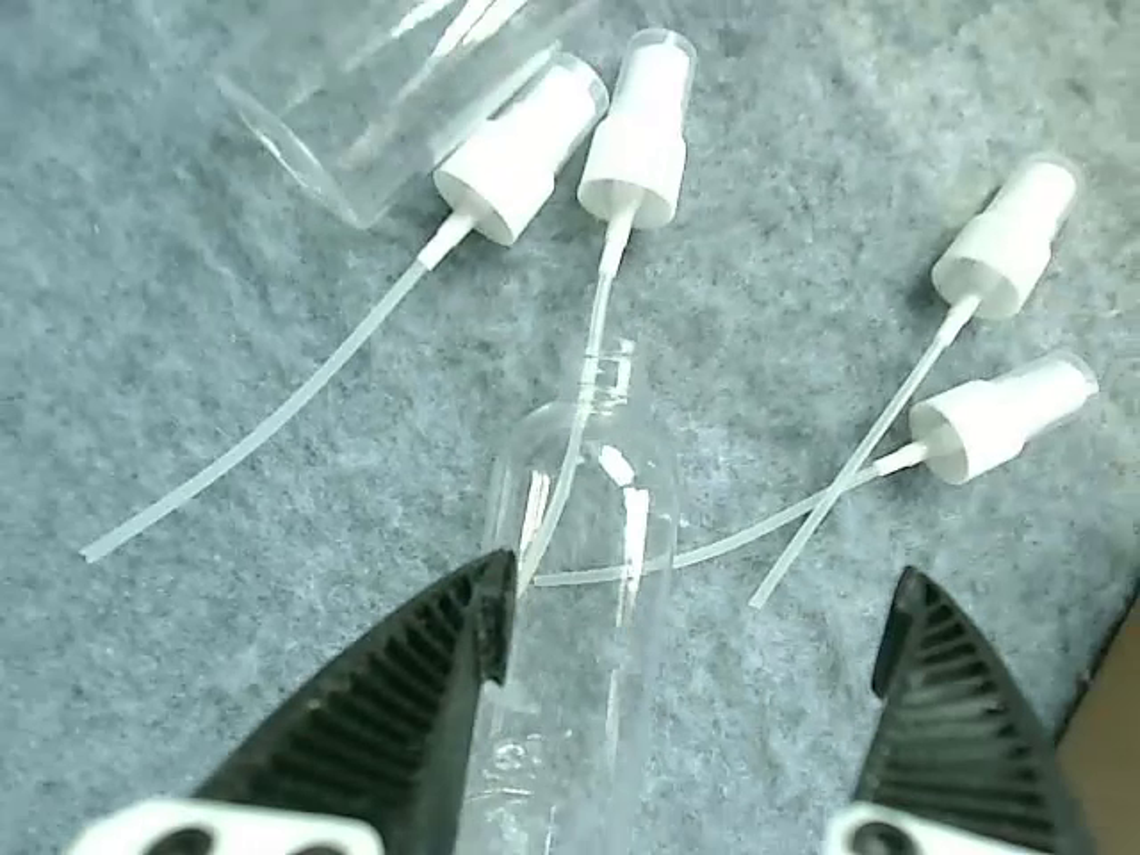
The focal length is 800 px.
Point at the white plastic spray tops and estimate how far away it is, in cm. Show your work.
Position in the image: (998, 419)
Opposite edges: (923, 450), (1094, 378)
Apparent span = √((1094 − 923)² + (450 − 378)²) = 186 px
Actual span ≈ 4.8 cm
Distance = focal length × actual span / apparent span = 800 × 4.8 / 186 = 20.6 cm
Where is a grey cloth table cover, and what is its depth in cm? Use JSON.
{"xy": [179, 319], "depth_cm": 18.0}
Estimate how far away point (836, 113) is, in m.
0.212
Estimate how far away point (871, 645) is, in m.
0.212
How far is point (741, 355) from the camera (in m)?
0.206
